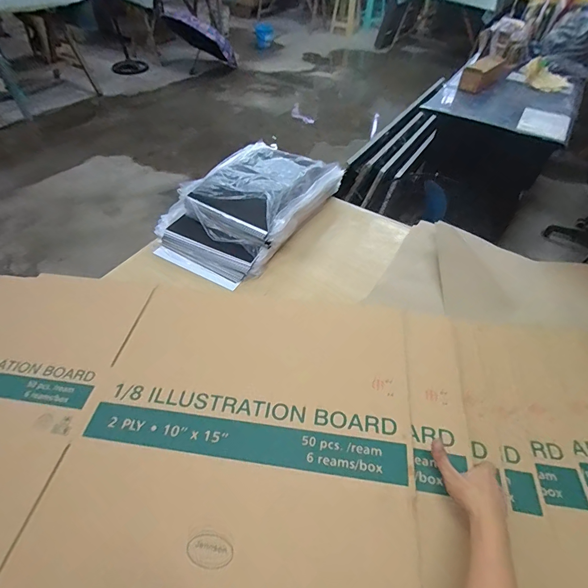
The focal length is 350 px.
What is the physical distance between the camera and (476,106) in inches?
86.30

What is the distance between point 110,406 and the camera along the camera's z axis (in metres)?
0.603

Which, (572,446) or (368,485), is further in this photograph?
(572,446)

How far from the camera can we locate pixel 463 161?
2.275m

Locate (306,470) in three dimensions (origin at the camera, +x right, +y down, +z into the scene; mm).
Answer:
(19, 263, 529)

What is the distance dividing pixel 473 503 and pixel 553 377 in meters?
0.376

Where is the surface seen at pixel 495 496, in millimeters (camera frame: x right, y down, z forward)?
(247, 249, 434)

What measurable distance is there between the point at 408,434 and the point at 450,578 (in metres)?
0.177

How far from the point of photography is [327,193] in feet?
3.566

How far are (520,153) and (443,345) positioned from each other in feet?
6.462

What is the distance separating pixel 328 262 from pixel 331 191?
0.935 ft

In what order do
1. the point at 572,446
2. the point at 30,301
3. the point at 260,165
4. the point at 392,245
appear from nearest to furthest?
the point at 572,446, the point at 30,301, the point at 392,245, the point at 260,165

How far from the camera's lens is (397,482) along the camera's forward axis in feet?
1.673

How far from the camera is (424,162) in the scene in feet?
7.968

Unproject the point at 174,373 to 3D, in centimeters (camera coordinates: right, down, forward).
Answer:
(-21.4, 14.2, 63.1)

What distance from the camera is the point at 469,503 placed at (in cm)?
43.0

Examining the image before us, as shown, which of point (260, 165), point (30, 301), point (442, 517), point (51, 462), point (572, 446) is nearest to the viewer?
point (442, 517)

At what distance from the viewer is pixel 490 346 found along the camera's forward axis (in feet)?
2.326

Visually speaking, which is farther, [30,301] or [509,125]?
[509,125]

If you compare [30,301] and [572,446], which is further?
[30,301]

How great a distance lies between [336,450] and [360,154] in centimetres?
242.1

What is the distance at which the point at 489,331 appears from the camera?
0.737 metres

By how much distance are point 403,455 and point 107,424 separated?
47.4 cm
